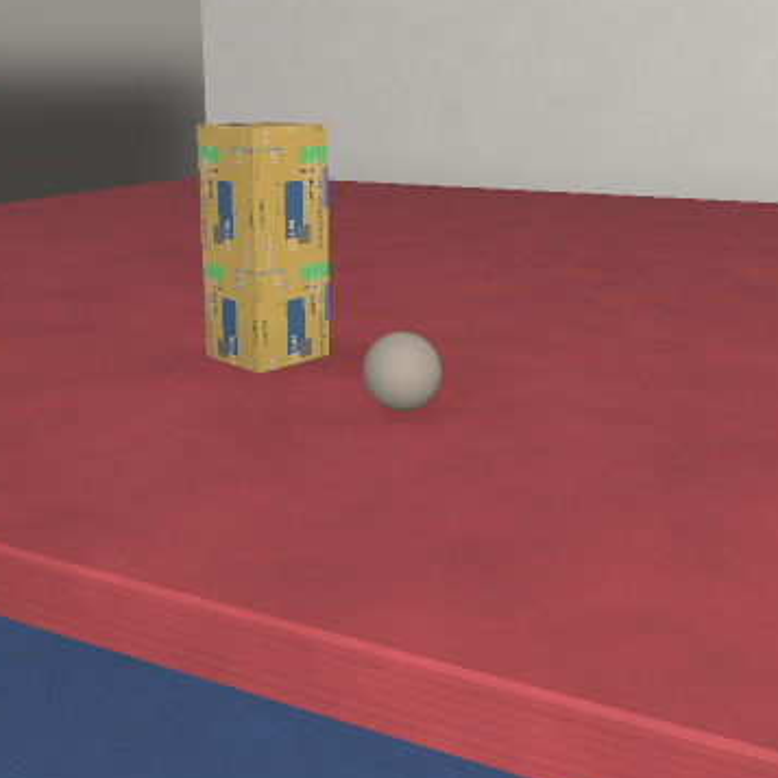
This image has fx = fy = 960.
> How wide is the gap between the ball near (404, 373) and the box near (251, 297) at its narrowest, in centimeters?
Around 7.8 cm.
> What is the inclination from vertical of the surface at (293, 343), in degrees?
Around 0 degrees.
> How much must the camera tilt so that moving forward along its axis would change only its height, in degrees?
Around 72 degrees.
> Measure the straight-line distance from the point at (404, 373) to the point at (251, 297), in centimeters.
Around 11.8 cm.
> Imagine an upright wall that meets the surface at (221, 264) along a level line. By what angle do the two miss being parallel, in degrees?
Around 0 degrees.
